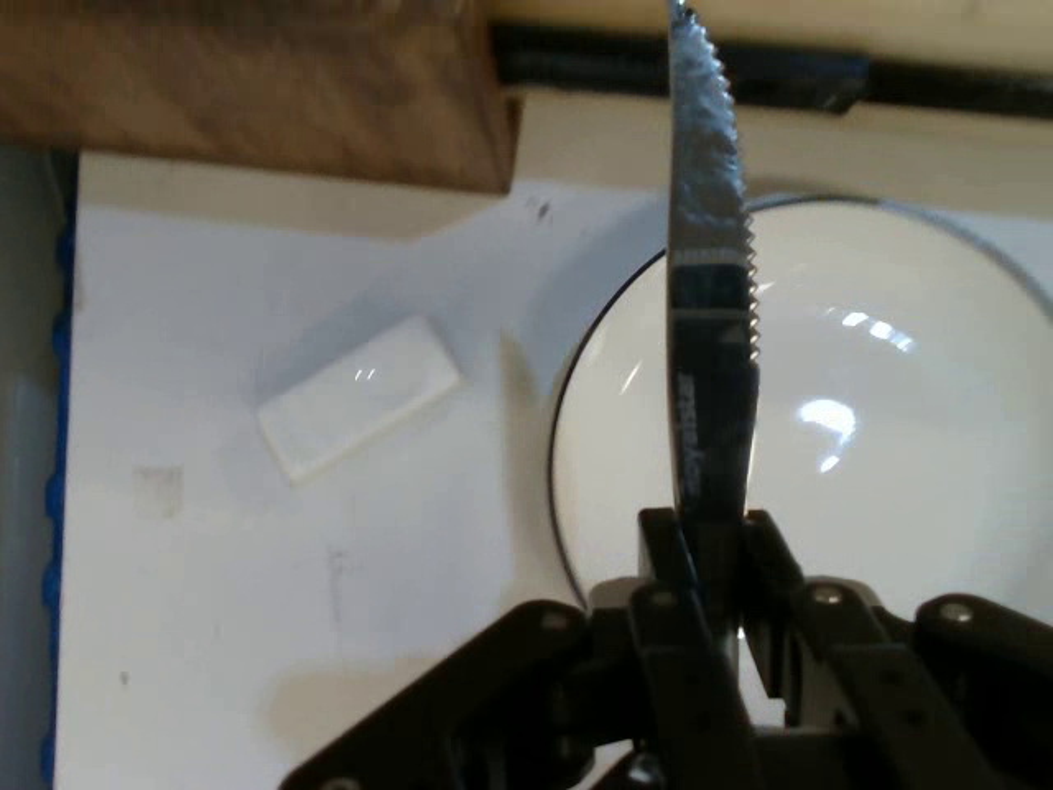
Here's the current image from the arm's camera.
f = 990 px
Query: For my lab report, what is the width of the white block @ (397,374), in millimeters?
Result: Approx. 30 millimeters
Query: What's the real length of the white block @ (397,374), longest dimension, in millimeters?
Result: Approx. 75 millimeters
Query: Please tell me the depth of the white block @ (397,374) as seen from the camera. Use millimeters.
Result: Approx. 368 millimeters
